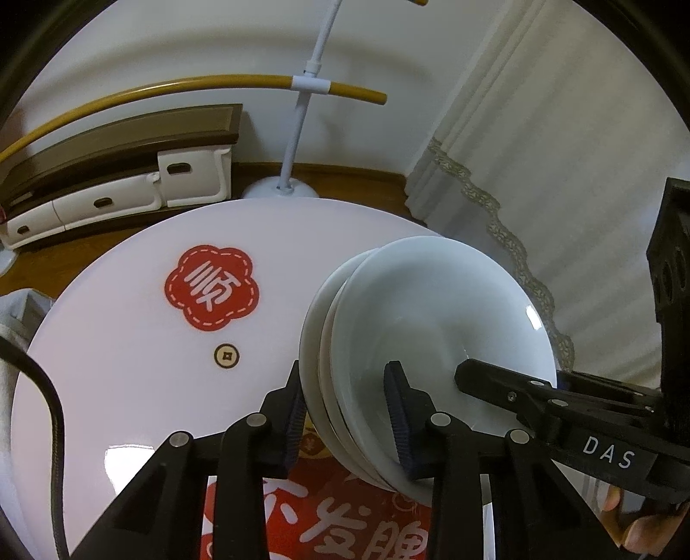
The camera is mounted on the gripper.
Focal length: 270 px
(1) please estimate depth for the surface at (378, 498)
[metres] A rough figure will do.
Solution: 0.16
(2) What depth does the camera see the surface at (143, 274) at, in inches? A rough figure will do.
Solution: 7
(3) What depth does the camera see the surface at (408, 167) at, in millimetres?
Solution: 1594
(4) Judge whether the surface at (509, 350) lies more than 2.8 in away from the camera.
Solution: Yes
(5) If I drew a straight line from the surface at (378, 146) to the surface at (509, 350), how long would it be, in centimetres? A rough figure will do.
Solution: 158
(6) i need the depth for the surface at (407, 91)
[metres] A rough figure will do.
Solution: 1.07
